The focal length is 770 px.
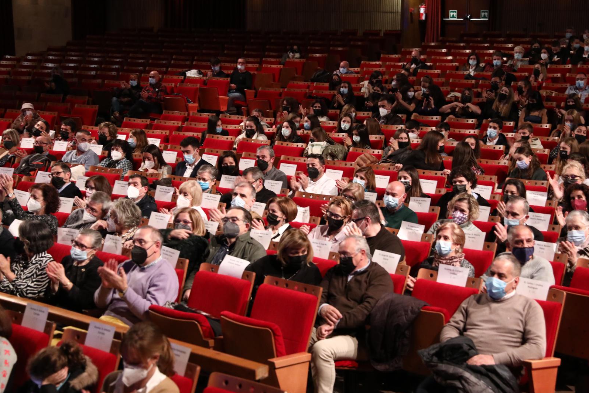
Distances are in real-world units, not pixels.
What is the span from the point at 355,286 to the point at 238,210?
1126 millimetres

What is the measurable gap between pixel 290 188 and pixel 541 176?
2.39 m

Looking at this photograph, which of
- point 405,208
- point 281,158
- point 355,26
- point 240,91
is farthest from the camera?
point 355,26

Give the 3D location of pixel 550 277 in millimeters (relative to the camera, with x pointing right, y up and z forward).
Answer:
(1451, -461, 4350)

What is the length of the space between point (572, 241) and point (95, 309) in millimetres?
2981

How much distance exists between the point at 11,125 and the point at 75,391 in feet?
27.7

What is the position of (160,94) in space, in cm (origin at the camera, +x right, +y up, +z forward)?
(-211, 161, 1213)

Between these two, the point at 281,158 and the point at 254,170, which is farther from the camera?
the point at 281,158

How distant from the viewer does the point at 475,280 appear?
422cm

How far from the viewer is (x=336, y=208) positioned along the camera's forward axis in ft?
17.2

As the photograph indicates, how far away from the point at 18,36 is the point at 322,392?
56.9 feet

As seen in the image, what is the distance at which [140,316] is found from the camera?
4.21m

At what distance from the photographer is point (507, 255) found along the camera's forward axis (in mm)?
3906

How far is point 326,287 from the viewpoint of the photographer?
430 centimetres

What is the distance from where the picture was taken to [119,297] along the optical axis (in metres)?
4.40

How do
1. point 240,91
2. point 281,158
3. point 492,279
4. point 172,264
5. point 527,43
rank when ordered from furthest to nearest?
point 527,43
point 240,91
point 281,158
point 172,264
point 492,279

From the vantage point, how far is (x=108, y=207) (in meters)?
5.93

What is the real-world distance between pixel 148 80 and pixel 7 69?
3.65 m

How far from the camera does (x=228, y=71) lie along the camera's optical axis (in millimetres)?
14578

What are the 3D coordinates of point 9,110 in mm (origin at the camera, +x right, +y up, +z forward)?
(-4279, 1288, 11588)

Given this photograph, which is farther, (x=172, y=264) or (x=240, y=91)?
(x=240, y=91)

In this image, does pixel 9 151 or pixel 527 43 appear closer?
pixel 9 151

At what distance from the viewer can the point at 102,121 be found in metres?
11.5
